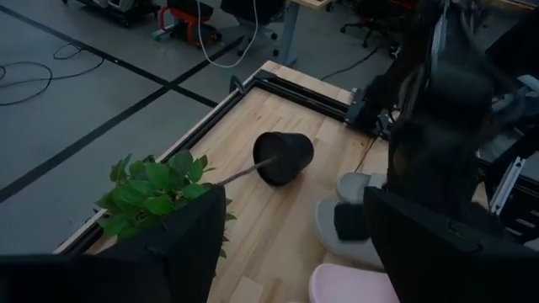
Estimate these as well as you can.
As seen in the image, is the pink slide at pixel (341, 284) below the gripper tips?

Yes.

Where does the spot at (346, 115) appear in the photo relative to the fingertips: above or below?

Above.

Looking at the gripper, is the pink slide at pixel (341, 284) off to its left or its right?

Right.

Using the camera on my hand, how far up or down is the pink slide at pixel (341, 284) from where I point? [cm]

Down: 28 centimeters.

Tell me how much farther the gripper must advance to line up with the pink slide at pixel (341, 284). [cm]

Approximately 23 centimeters.

